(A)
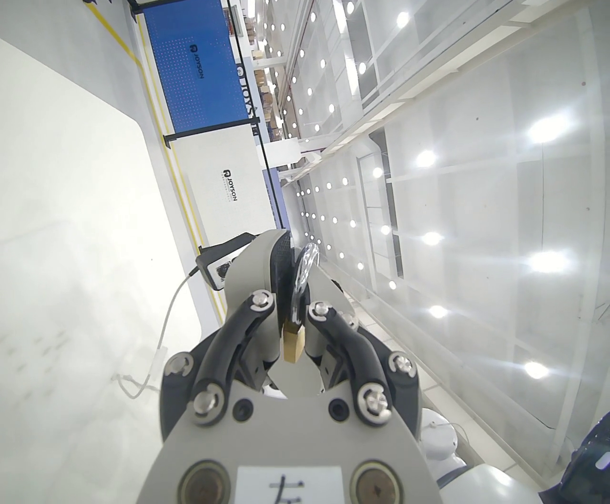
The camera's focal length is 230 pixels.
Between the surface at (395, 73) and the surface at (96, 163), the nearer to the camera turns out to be the surface at (96, 163).
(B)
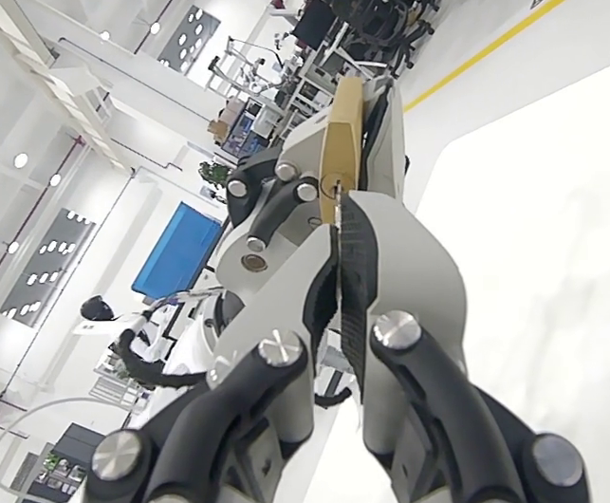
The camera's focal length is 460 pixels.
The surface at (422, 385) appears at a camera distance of 0.08 m.
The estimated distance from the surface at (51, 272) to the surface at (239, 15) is 4.88 m.
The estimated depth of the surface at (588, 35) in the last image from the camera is 1.75 m.
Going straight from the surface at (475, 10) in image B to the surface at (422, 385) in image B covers 3.87 m.
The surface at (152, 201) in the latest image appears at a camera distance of 6.99 m.
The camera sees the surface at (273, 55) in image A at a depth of 8.50 m.
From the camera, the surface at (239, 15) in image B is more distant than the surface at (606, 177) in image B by 6.51 m.
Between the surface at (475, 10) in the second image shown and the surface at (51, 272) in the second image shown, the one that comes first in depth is the surface at (475, 10) in the second image shown.
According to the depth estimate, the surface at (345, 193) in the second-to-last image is 8.91 m from the camera.
